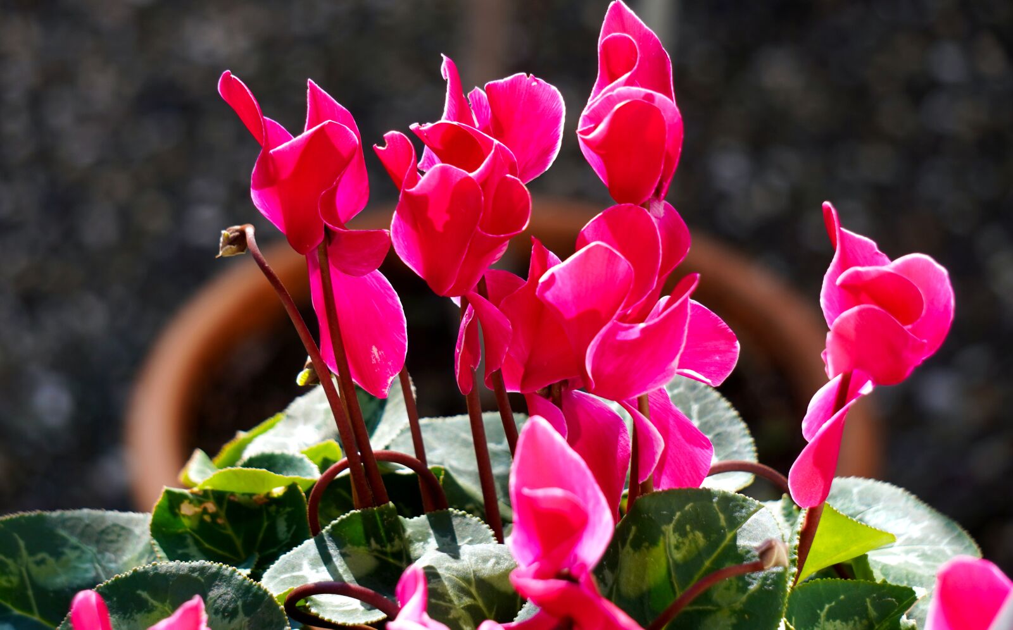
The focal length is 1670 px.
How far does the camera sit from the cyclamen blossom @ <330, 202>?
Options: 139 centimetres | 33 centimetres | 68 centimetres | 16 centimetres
33 centimetres
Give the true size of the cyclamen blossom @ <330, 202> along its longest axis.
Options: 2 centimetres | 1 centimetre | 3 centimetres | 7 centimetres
7 centimetres
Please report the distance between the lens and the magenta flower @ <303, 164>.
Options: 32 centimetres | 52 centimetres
32 centimetres
